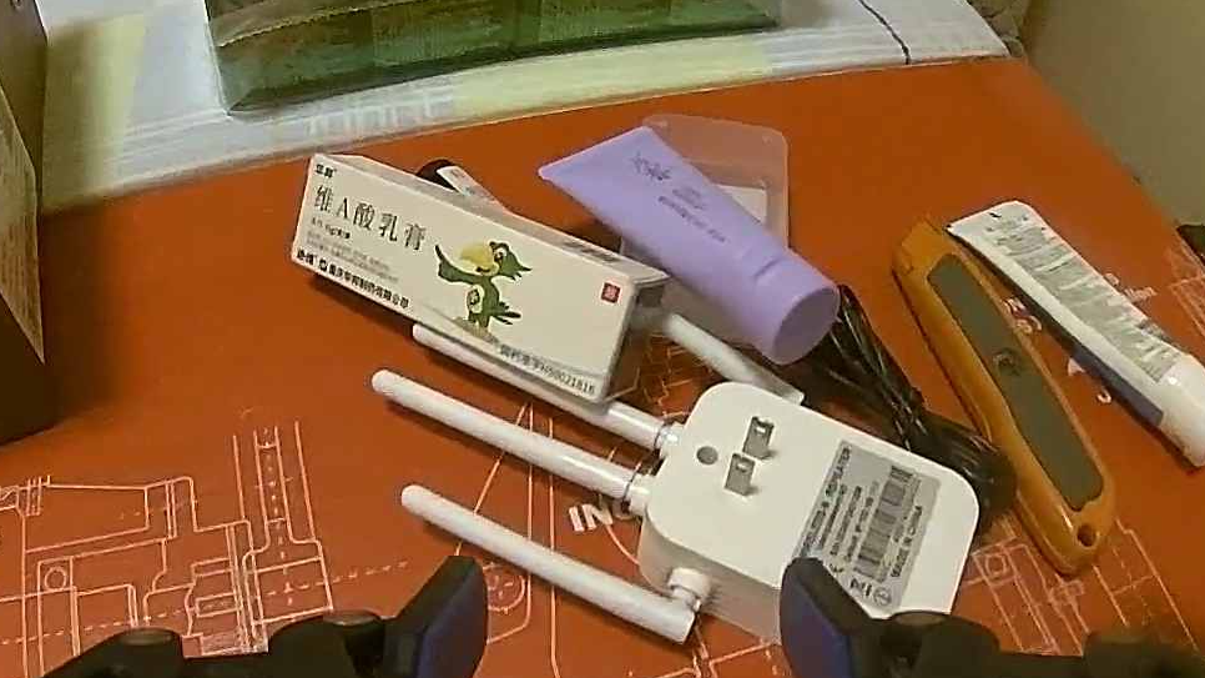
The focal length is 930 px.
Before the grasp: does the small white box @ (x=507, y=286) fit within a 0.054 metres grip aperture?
yes
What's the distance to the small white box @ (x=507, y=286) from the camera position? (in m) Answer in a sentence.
The camera is 0.27 metres from the small white box @ (x=507, y=286).
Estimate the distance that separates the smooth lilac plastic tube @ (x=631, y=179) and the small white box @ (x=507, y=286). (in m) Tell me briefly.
Roughly 0.06 metres.
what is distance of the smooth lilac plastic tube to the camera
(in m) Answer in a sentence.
It's about 0.30 metres away.
